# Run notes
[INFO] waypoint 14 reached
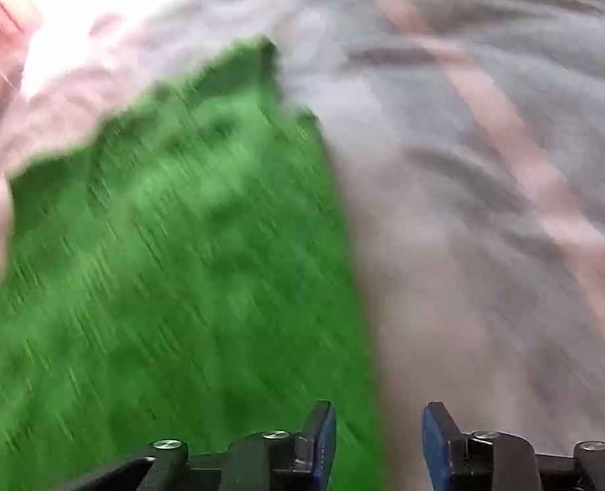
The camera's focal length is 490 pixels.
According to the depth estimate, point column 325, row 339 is 22.5 cm from the camera.
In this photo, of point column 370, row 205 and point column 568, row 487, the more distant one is point column 370, row 205.
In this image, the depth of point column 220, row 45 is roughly 48.9 cm.
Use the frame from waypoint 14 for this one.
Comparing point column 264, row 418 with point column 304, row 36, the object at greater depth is point column 304, row 36.
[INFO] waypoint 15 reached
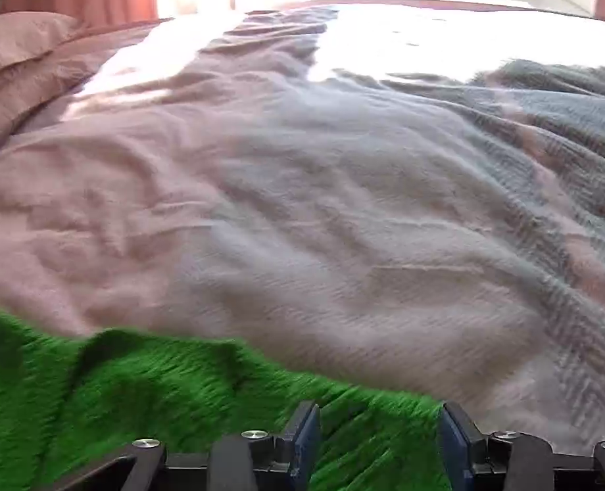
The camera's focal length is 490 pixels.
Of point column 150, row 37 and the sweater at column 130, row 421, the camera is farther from point column 150, row 37.
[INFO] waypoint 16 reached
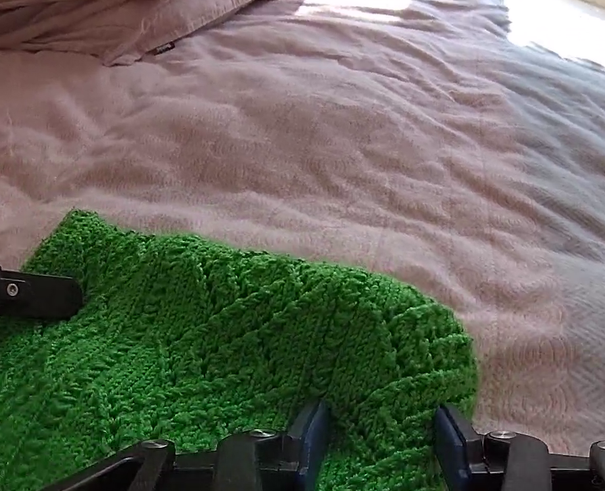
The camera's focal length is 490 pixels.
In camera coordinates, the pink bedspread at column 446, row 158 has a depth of 37.8 cm.
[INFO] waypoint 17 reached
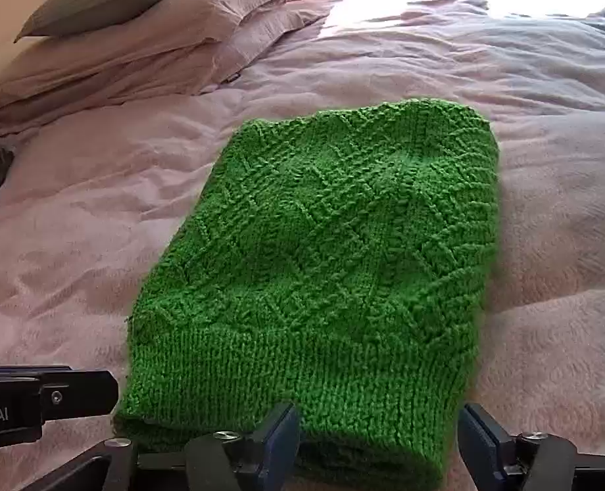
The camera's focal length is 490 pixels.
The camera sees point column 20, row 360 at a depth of 30.3 cm.
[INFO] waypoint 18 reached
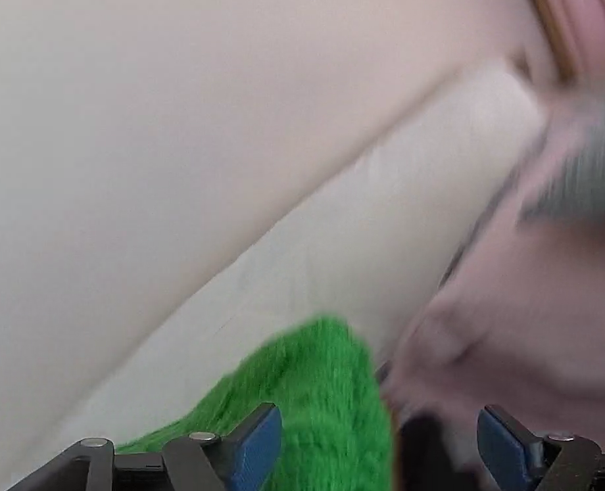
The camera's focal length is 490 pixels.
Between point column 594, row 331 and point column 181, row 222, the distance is 55.4 cm.
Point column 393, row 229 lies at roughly 66.8 cm from the camera.
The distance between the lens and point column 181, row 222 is 69.8 cm.
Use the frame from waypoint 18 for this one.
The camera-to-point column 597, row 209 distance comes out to 32.8 cm.
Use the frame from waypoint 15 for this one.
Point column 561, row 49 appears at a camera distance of 61.7 cm.
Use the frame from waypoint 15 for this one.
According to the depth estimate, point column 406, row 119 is 44.7 cm from the camera.
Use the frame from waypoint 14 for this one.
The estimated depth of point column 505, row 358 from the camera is 19.9 cm.
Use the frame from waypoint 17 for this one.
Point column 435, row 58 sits 69.4 cm from the camera.
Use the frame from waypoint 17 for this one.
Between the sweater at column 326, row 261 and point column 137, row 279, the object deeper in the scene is point column 137, row 279.
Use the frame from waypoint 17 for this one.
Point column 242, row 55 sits 85.9 cm from the camera.
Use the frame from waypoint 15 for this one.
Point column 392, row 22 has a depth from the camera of 74.8 cm.
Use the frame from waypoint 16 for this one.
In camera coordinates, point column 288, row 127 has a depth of 39.3 cm.
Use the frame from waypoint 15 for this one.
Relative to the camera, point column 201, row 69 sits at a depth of 66.4 cm.
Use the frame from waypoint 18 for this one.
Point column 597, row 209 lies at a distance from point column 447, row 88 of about 60.1 cm.
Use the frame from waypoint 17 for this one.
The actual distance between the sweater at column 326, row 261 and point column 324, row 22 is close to 97.5 cm.
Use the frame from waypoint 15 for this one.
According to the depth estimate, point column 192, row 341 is 26.9 cm from the camera.
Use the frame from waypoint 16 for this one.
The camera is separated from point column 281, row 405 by 13.5 cm.
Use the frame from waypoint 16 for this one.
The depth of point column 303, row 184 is 34.8 cm.
